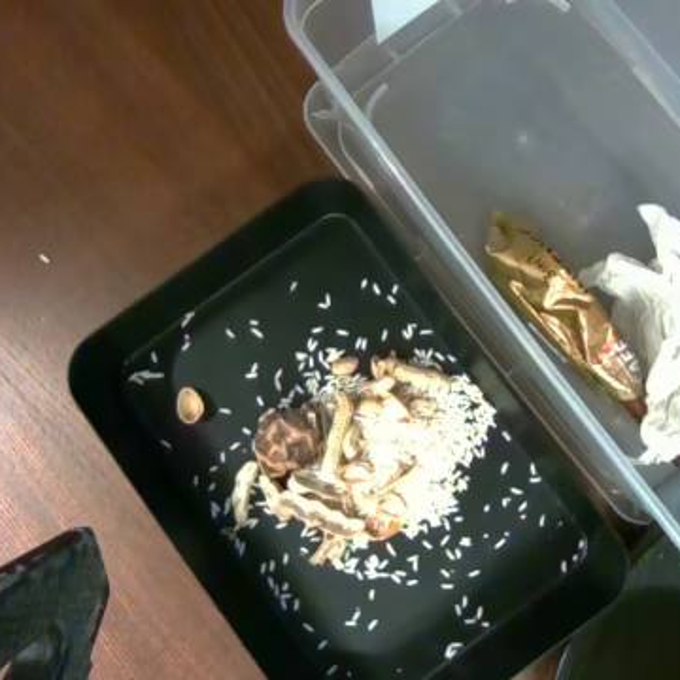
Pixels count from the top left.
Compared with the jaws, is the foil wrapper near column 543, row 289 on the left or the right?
right
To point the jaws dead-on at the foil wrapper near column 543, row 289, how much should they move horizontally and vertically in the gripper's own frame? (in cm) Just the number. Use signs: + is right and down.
[7.3, 4.9]
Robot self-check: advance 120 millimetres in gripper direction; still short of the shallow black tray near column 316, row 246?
yes
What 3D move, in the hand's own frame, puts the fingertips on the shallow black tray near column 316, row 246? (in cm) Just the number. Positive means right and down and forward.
[-5.4, 3.7, 27.9]
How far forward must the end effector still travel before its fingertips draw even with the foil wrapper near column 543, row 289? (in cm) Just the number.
24.1
